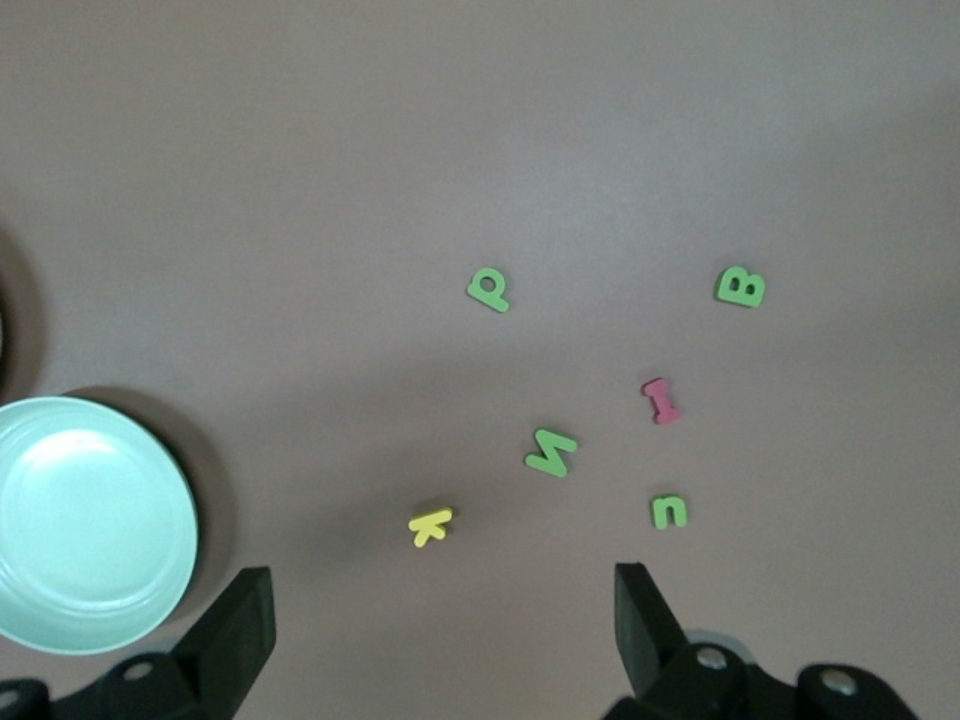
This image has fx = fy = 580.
In the picture, is moving to the pink I-shaped letter at pixel x=654, y=389 from the centre a move away from or towards the right edge? Towards.
A point one quarter of the way from the green P-shaped letter at pixel x=491, y=296 toward the pink I-shaped letter at pixel x=654, y=389 lies on which side of the green P-shaped letter at pixel x=491, y=296, left or right? Right.
